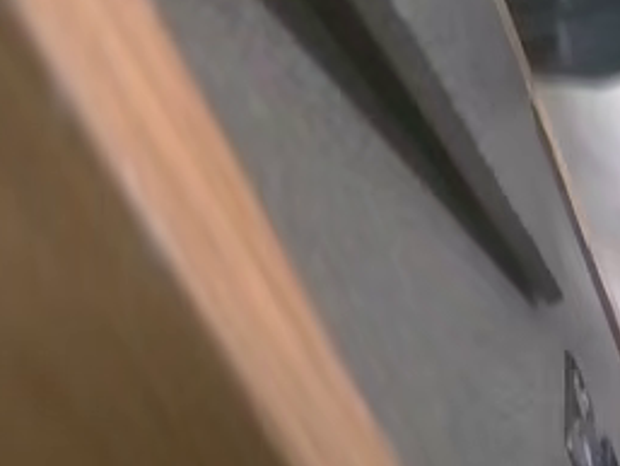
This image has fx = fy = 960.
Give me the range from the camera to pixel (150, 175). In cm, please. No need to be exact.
6 cm.
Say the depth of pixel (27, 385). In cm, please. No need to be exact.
6 cm.
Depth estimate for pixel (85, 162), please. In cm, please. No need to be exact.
6 cm.
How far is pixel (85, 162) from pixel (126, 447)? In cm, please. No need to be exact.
2 cm.
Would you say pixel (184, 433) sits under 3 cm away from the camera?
No.
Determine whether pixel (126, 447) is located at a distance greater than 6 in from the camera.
No.
